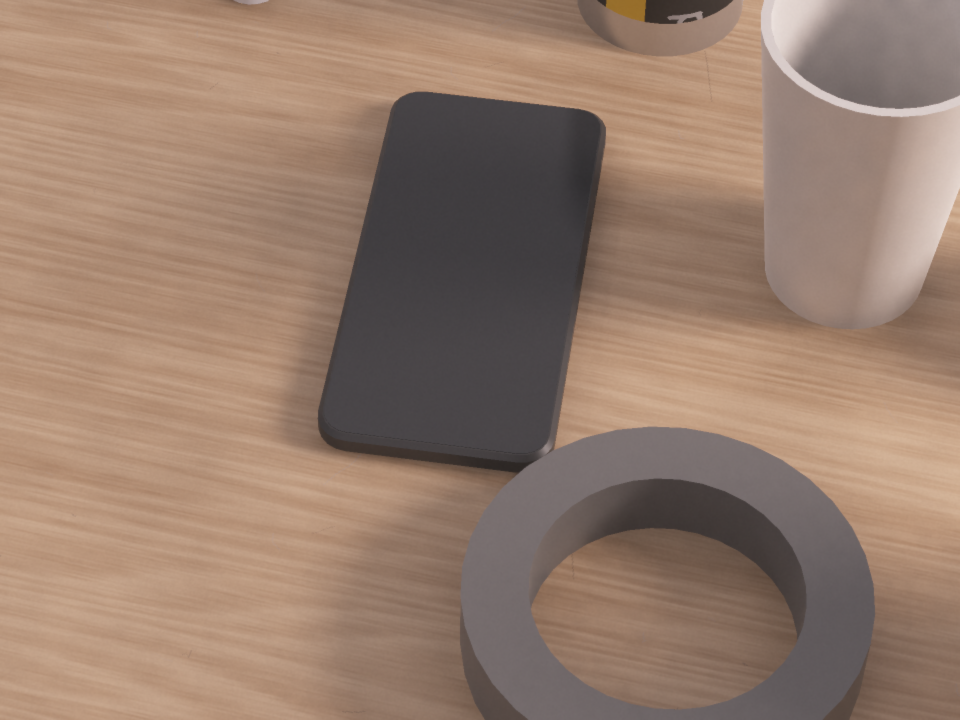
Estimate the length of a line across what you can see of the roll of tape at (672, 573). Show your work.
True span ≈ 11.2 cm
Opposite edges: (462, 573), (869, 573)
Apparent span = 869 - 462 = 407 px
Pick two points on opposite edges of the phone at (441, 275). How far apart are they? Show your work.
True span ≈ 7.0 cm
Opposite edges: (354, 261), (578, 299)
Apparent span = sqrt((578 - 354)^2 + (299 - 261)^2) = 227 px
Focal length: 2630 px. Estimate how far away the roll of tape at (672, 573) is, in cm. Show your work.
Depth = focal length * true span / apparent span = 2630 * 11.2 / 407 = 72.4 cm
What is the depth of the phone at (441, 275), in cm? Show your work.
Depth = focal length * true span / apparent span = 2630 * 7.0 / 227 = 81.1 cm
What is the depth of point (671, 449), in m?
0.750
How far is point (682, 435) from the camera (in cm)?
75.3
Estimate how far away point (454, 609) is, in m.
0.743
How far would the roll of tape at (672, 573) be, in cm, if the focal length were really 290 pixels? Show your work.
Depth = focal length * true span / apparent span = 290 * 11.2 / 407 = 8.0 cm
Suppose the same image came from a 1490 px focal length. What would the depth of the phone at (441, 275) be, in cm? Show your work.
Depth = focal length * true span / apparent span = 1490 * 7.0 / 227 = 45.9 cm
